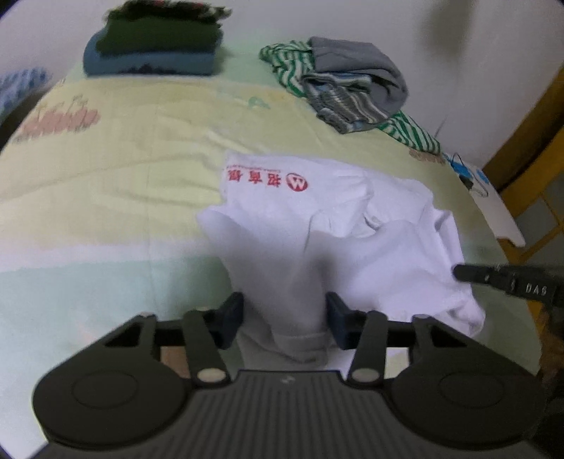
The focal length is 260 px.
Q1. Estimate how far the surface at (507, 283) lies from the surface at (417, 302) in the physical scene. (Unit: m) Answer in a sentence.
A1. A straight line from the surface at (417, 302) to the surface at (507, 283) would be 0.089 m long.

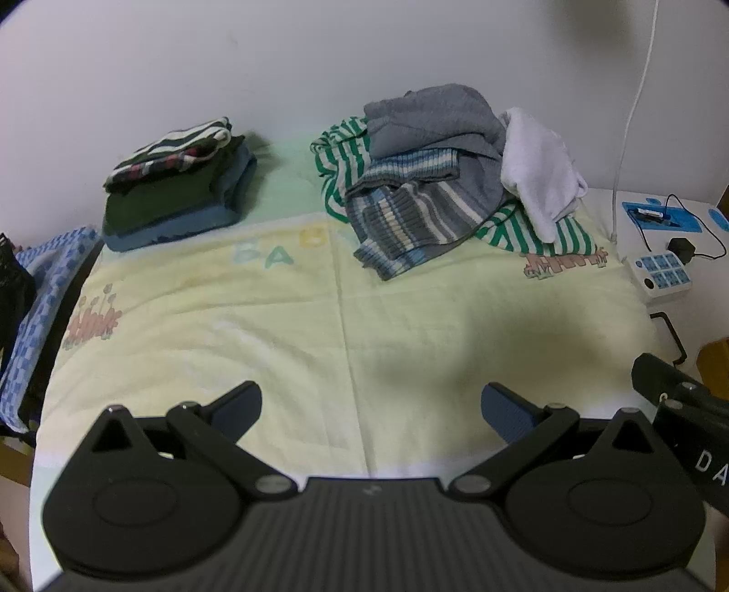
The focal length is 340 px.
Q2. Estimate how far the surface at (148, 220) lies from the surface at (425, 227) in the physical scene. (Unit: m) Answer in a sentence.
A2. A straight line from the surface at (425, 227) to the surface at (148, 220) would be 0.356 m long.

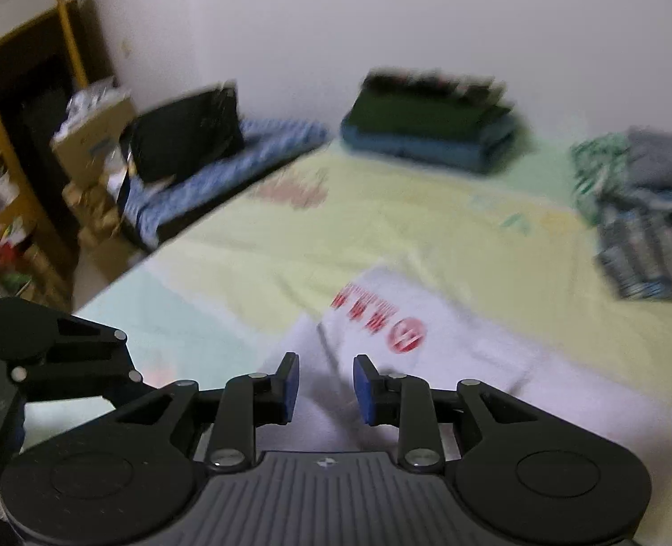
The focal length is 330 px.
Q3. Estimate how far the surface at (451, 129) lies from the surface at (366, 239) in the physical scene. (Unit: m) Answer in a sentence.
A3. A straight line from the surface at (366, 239) to the surface at (451, 129) would be 0.174 m long.

